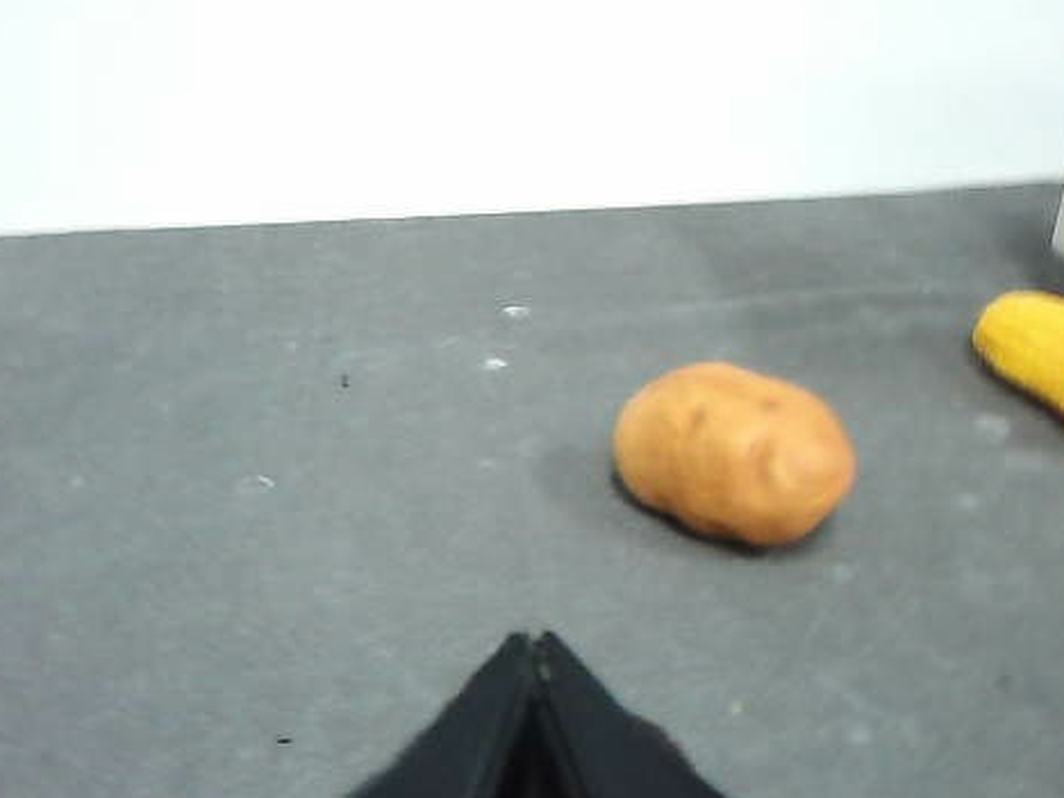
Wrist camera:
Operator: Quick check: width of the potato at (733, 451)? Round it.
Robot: About 6 cm.
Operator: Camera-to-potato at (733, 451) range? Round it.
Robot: Approximately 35 cm.
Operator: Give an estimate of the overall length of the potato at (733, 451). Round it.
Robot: It's 9 cm long.
